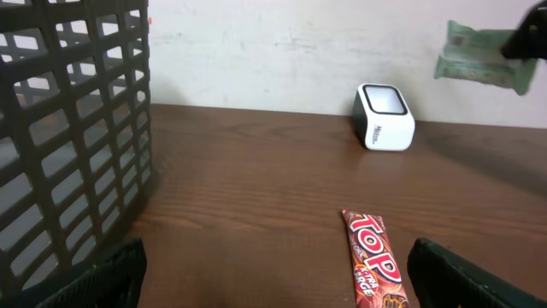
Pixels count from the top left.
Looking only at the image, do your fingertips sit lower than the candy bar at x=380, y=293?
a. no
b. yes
a
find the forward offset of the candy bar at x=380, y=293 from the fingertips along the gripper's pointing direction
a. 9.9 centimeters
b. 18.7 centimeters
a
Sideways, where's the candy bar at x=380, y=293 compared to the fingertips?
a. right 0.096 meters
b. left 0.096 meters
a
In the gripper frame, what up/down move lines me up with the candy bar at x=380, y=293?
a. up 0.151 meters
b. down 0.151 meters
b
